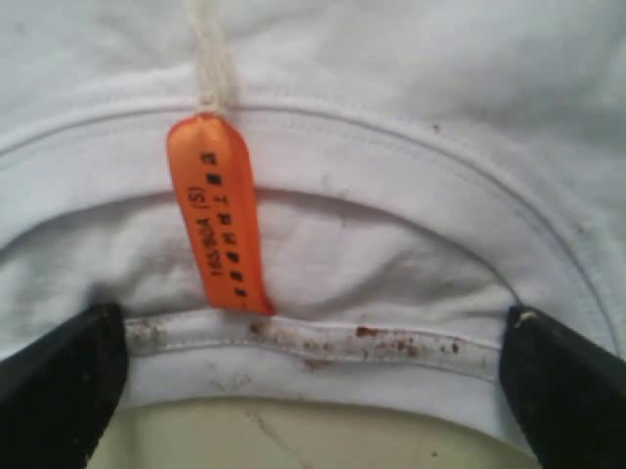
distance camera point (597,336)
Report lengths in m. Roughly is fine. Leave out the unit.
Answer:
0.12
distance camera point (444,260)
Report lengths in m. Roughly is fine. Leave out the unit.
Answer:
0.12
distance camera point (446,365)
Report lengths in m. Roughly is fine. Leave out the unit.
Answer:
0.13
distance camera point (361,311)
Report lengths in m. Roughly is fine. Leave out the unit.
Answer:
0.12
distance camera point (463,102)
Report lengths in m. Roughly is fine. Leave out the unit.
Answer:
0.11
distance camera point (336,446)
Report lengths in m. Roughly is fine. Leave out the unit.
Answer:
0.14
